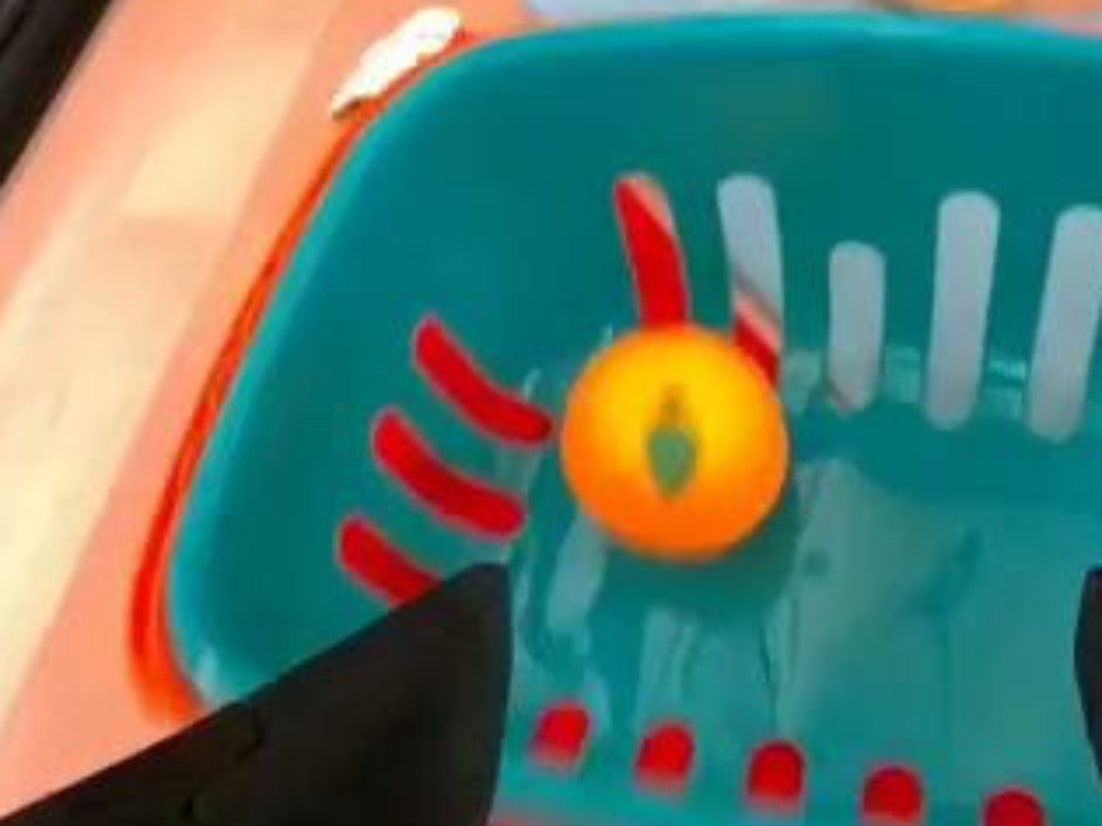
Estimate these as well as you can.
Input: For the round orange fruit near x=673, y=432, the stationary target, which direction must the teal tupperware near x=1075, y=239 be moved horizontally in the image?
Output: Left.
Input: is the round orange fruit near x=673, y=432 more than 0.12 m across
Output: No.
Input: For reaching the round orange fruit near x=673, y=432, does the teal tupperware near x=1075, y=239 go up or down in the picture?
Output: Down.
